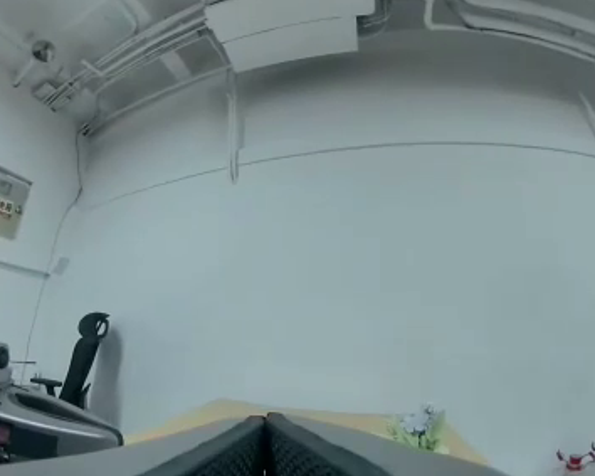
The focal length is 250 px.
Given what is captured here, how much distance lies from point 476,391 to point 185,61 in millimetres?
2832

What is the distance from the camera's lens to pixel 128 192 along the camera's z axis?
1.745m

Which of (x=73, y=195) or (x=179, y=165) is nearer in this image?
(x=179, y=165)

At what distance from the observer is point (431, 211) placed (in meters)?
1.193

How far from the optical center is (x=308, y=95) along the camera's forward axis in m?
1.657

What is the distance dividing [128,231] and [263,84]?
1446 millimetres

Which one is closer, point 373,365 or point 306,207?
point 373,365

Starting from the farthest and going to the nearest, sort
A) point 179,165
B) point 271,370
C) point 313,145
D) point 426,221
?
point 179,165 → point 313,145 → point 426,221 → point 271,370

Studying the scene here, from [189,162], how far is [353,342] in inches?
60.68

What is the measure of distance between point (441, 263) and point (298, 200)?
2.513 ft

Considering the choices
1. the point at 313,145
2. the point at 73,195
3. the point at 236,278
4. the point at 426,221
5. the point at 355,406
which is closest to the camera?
the point at 355,406

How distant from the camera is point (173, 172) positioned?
168.3 centimetres

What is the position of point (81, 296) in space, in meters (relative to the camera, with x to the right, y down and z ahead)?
(-1.653, 0.392, 1.517)

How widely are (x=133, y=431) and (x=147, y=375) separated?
15.51 inches

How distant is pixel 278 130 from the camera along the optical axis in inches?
62.82

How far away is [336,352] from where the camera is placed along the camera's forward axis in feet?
3.422

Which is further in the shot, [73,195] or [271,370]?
[73,195]

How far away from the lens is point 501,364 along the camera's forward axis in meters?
0.865

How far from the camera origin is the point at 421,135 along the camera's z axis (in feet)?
4.475

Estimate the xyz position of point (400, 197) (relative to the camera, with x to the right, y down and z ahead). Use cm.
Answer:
(51.2, -20.8, 125.3)

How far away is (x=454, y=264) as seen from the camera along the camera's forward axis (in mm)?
1075

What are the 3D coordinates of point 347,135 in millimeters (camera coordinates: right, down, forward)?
(288, -595, 1464)

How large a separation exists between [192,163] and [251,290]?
3.312 ft
